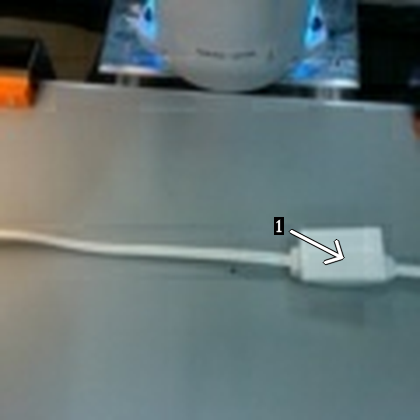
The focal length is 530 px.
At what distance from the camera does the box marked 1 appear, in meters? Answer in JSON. {"value_m": 0.29}
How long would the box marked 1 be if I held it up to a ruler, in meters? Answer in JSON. {"value_m": 0.05}
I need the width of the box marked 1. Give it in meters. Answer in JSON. {"value_m": 0.03}
